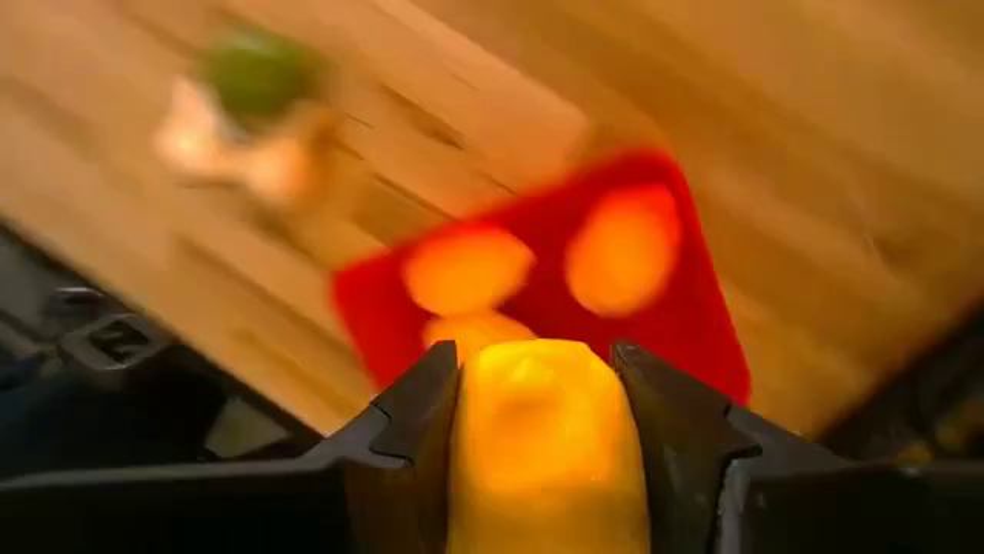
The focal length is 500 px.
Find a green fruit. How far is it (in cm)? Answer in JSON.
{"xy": [257, 68], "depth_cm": 26.0}
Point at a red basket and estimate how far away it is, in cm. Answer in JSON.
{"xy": [681, 328], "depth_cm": 24.4}
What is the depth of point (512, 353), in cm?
9.1
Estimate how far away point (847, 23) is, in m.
0.21
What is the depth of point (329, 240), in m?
0.33
